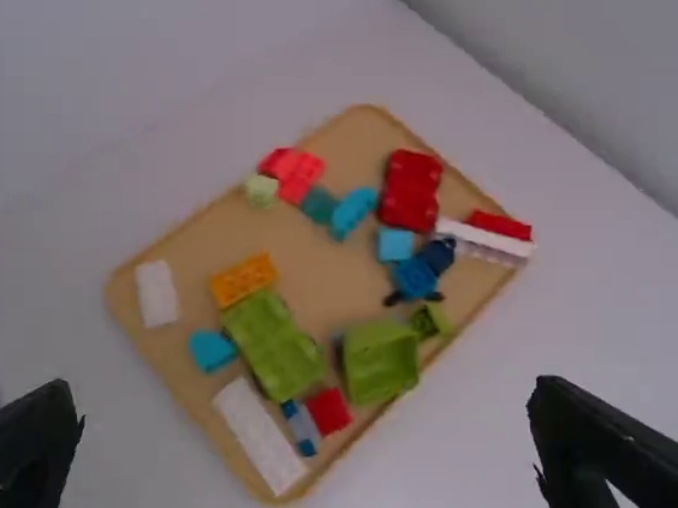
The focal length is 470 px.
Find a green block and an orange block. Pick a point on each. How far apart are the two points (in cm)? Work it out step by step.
Green block: at (273, 340), depth ≈ 42.0 cm
Orange block: at (242, 281), depth ≈ 44.3 cm
Difference in the image plane ≈ 5.9 cm
Depth difference = 44.3 - 42.0 = 2.3 cm
Distance = √(difference in the image plane² + depth difference²) = √(5.9² + 2.3²) = 6.3 cm
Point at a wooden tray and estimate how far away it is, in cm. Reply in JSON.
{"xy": [317, 269], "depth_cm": 47.8}
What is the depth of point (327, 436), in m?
0.395
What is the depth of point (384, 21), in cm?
66.3
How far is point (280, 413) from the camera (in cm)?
40.8
